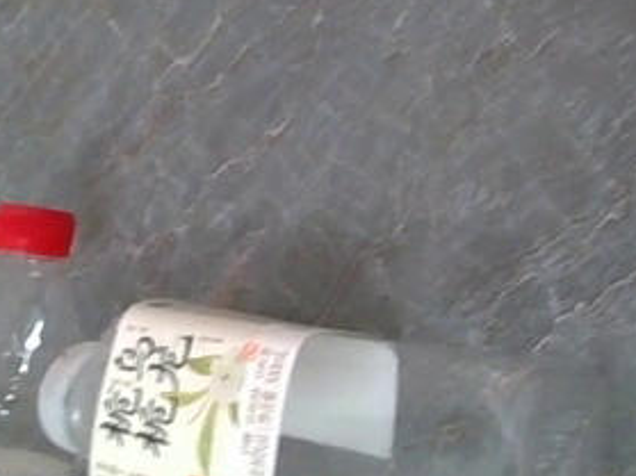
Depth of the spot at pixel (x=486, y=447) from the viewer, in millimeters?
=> 205 millimeters.
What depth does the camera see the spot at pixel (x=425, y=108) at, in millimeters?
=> 288 millimeters.
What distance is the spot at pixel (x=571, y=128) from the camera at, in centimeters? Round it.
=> 25 centimeters.
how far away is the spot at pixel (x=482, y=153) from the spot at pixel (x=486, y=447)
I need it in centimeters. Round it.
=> 10 centimeters.
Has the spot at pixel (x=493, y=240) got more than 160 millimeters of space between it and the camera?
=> Yes.
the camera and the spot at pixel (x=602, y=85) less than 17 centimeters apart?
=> No.
